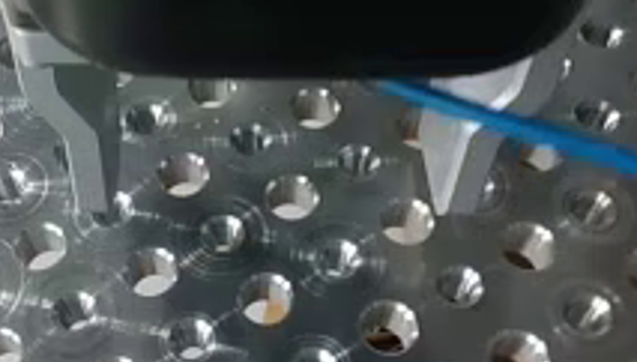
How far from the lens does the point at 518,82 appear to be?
14.3 cm

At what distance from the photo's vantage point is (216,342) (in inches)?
5.81

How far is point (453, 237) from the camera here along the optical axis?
0.525 feet

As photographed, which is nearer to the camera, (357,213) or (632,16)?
(357,213)

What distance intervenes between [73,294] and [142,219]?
0.02 metres

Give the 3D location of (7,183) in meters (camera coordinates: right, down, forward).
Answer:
(-0.056, 0.001, 0.160)

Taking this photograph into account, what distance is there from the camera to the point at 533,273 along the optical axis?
0.518 feet

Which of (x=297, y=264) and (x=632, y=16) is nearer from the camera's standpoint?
(x=297, y=264)

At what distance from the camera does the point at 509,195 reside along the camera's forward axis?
16.5 cm

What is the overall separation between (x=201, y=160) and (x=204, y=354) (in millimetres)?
37

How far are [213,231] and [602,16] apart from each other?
90mm

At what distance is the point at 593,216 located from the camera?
0.541 feet

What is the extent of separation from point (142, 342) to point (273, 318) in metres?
0.02

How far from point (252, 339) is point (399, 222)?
0.113 ft

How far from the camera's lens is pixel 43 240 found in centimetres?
15.5

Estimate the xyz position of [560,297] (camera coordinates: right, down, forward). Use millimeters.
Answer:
(39, 19, 156)

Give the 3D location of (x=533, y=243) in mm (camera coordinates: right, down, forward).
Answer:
(37, 11, 165)

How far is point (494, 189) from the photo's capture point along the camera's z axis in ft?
0.54

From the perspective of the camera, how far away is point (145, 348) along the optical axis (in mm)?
146

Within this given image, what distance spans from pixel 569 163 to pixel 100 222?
8.4cm

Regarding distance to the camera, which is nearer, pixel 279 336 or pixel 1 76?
pixel 279 336
